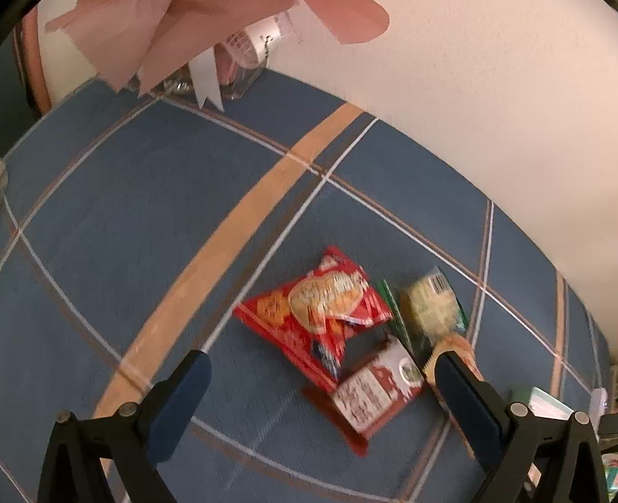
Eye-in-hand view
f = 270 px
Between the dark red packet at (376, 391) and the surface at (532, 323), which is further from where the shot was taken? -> The surface at (532, 323) is further away.
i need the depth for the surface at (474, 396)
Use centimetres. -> Around 6.4 centimetres.
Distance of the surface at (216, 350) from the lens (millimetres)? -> 156 millimetres from the camera.
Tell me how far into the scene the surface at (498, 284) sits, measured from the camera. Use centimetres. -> It's about 24.4 centimetres away.
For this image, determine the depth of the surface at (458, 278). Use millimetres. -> Close to 230 millimetres.
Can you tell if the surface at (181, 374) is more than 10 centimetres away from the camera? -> Nope.
